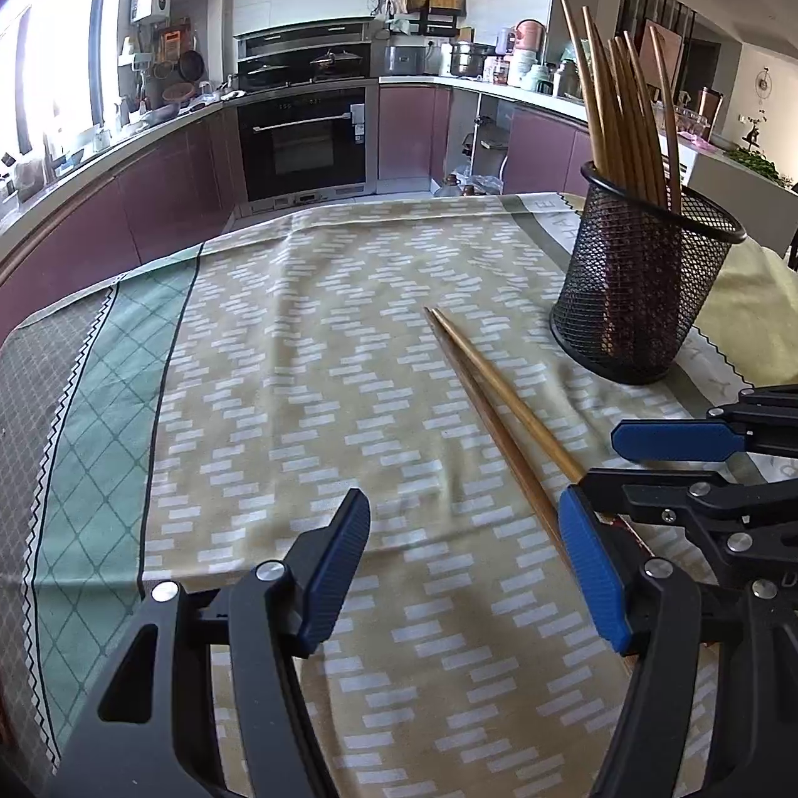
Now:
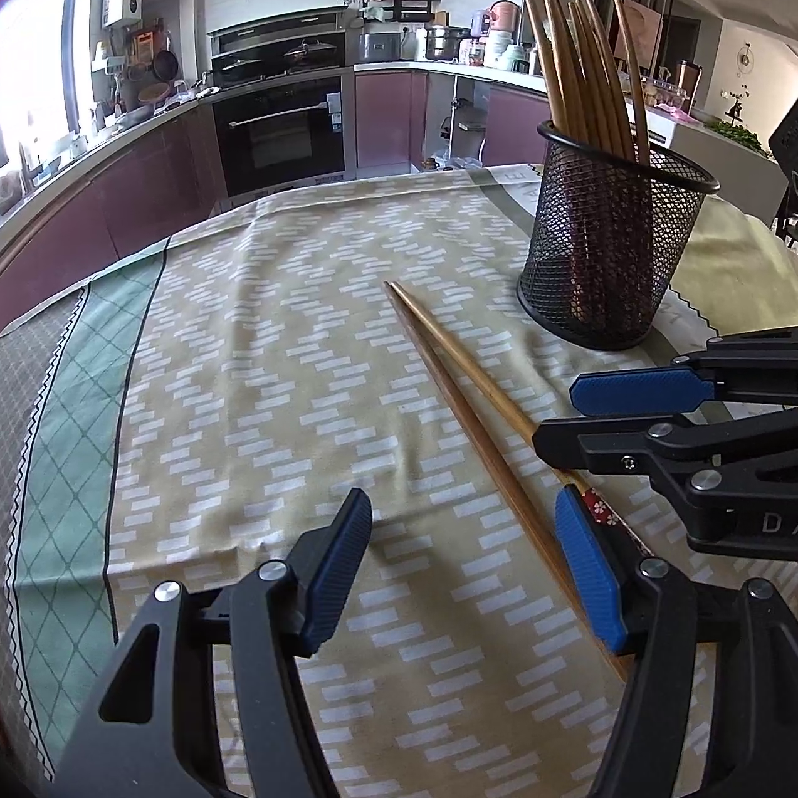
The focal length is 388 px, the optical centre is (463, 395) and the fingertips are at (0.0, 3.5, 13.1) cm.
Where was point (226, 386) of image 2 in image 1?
[269, 401]
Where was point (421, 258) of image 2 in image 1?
[458, 285]
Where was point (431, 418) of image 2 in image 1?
[472, 444]
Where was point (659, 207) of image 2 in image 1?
[688, 251]
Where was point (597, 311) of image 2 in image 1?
[626, 348]
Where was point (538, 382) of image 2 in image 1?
[570, 413]
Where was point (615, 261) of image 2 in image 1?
[645, 301]
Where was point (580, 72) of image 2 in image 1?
[619, 111]
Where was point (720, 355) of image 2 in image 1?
[752, 410]
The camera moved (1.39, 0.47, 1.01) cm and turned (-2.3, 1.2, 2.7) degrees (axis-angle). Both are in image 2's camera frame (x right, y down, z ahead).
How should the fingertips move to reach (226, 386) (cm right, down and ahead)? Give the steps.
Same point in image 1: (269, 401)
Lens distortion: too large to triangulate
Depth by eye: about 15.4 cm
Right of the camera: about -10.9 cm
Down from the camera: about -0.4 cm
Offset = (right, down, depth) - fingertips = (-10.9, -0.4, 15.4) - (0.0, 3.5, 13.1) = (-10.9, -3.9, 2.3) cm
Would the fingertips close on that exact spot? no
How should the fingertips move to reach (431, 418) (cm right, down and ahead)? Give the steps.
Same point in image 1: (472, 444)
Lens distortion: small
Without the rotation = (472, 444) rotated by (2.3, -1.2, -2.7) degrees = (466, 428)
Parallax in x = 466 - 431 = 35 px
Pixels from centre = 466 - 463 = 3 px
Depth = (focal length * move right - pixels from centre * move ahead) / parallax = (388 * 1.39 - 3 * 1.01) / 35 = (539.32 - 3.03) / 35 = 536.29 / 35 = 15.3 cm
Right of the camera = (x - centre x) * depth / focal length = (431 - 463) * 15.3 / 388 = -1.3 cm
Down from the camera = (y - centre y) * depth / focal length = (418 - 395) * 15.3 / 388 = 0.9 cm
Offset = (right, down, depth) - fingertips = (-1.3, 0.9, 15.3) - (0.0, 3.5, 13.1) = (-1.3, -2.6, 2.2) cm
Would the fingertips close on that exact spot? no
